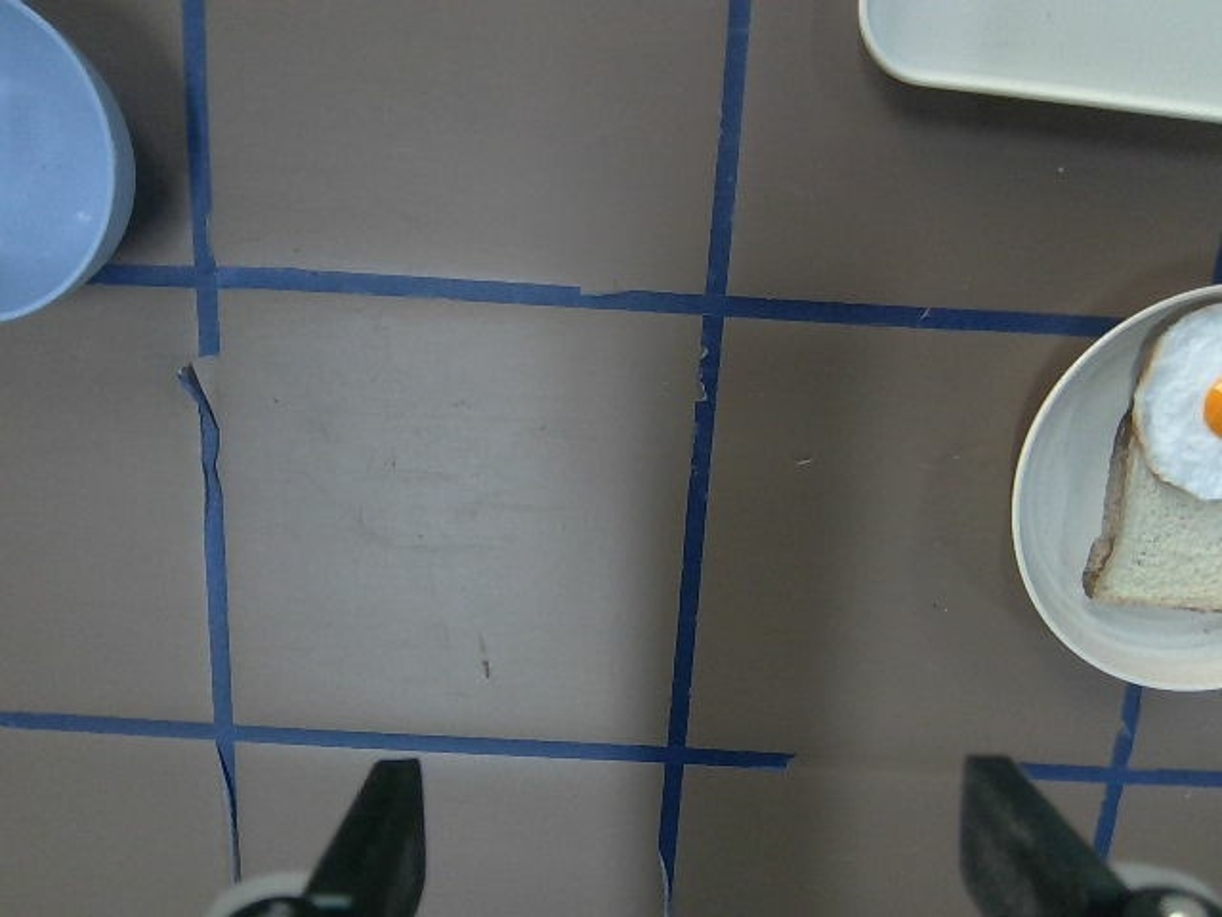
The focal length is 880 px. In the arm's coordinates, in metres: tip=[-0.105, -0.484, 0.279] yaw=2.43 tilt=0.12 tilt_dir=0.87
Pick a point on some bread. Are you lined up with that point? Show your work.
Bread: pixel (1156, 554)
Going straight down, the gripper lands at: (640, 449)
Gap right in the picture: about 0.251 m
Gap up in the picture: about -0.051 m
Picture right, in the arm's axes = (cos(yaw), sin(yaw)) = (cos(2.43), sin(2.43)) = (-0.757, 0.653)
Picture up, in the arm's axes = (-sin(yaw), cos(yaw)) = (-0.653, -0.757)
Move = gap right * picture right + gap up * picture up = 0.251 * (-0.757, 0.653) + (-0.051) * (-0.653, -0.757) = (-0.157, 0.203) m
New position = tip + move = (-0.105, -0.484) + (-0.157, 0.203) = (-0.262, -0.281) m
Distance to move = sqrt((-0.157)^2 + 0.203^2) = 0.257 m
Lined up (within 0.02 m)? 0.257 >= 0.02, so no
